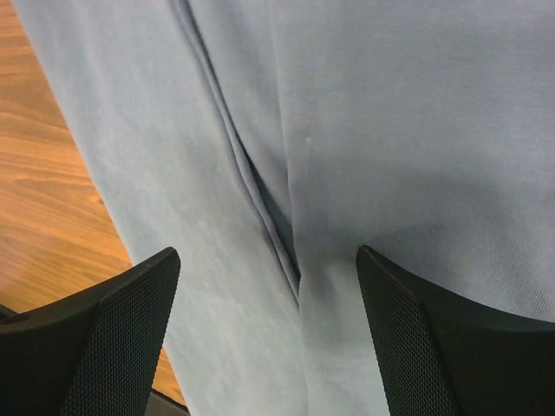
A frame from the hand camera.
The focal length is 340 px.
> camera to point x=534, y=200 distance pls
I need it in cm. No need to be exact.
11cm
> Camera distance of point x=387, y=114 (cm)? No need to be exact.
12cm
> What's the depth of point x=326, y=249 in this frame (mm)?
152mm
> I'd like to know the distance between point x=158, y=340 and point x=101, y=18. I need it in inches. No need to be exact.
6in
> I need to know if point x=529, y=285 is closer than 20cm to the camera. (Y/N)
Y
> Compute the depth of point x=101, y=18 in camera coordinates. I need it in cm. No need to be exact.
16cm
